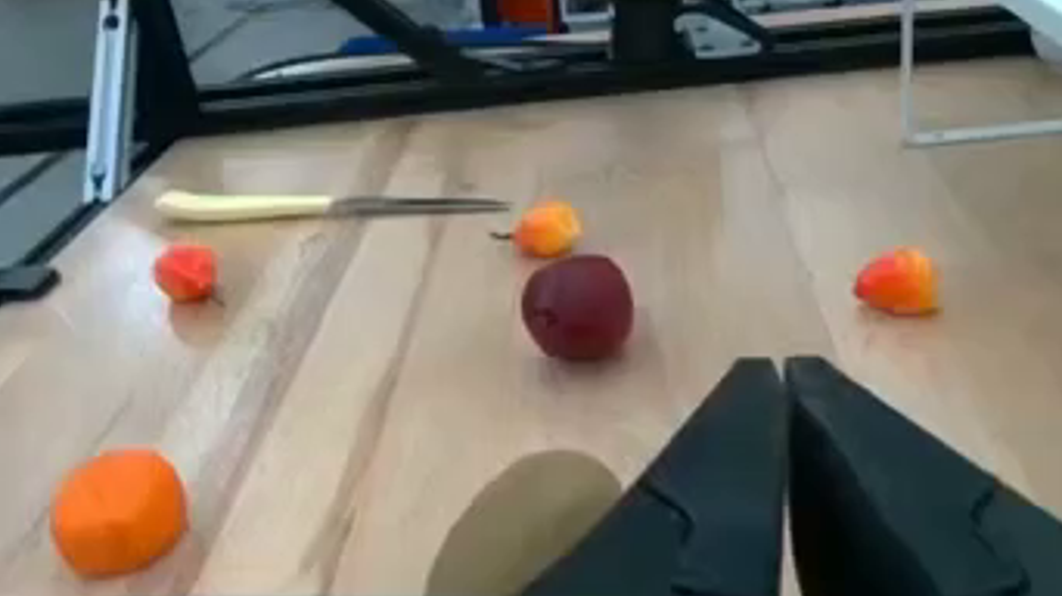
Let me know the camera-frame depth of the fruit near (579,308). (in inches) It's 16.2 in away.
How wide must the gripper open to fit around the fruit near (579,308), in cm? Best guess: 4.5 cm.
